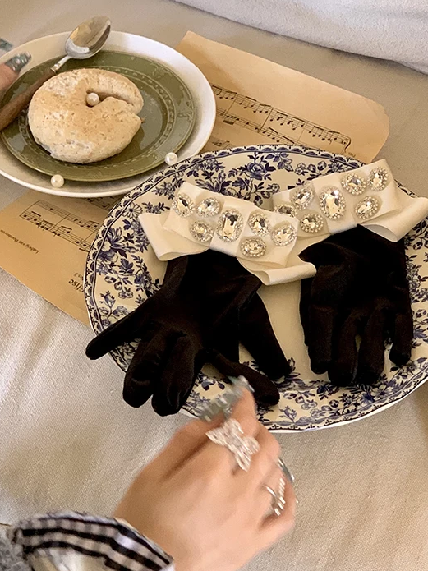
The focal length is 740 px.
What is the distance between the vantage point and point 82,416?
1.96 ft

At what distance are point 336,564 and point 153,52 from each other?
57 centimetres

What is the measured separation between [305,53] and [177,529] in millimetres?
603

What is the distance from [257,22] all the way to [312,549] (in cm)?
62

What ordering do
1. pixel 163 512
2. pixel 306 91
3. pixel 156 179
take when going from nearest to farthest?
pixel 163 512, pixel 156 179, pixel 306 91

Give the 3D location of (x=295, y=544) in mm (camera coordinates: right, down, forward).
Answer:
(60, 190, 539)

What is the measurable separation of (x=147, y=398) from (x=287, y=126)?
1.21 feet

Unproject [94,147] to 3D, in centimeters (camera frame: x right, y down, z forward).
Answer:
(-11, -13, 71)

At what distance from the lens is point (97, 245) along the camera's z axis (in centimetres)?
63

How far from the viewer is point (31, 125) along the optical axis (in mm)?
730

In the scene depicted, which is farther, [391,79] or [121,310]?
[391,79]

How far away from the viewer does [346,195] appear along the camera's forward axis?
0.65m

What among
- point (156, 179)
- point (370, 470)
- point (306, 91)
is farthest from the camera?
point (306, 91)

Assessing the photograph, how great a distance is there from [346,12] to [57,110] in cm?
34

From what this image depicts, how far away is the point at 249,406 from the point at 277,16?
55 centimetres

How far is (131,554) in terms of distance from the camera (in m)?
0.41

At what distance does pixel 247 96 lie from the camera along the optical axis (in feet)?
2.69

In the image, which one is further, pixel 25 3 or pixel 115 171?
pixel 25 3

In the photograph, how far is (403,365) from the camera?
56 cm

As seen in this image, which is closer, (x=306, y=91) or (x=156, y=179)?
(x=156, y=179)

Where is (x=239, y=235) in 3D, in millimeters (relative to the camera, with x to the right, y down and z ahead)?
(21, -42, 634)

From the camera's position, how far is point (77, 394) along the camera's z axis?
24.0 inches

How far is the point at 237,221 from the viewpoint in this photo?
0.64m
